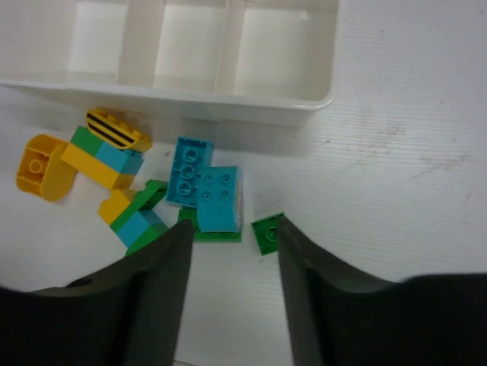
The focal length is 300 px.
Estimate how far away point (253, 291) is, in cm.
29.6
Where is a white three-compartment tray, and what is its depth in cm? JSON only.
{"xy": [59, 46], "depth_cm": 31.8}
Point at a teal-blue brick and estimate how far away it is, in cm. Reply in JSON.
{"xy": [125, 162], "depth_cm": 28.9}
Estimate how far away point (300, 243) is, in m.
0.11
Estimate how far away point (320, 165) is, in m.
0.29
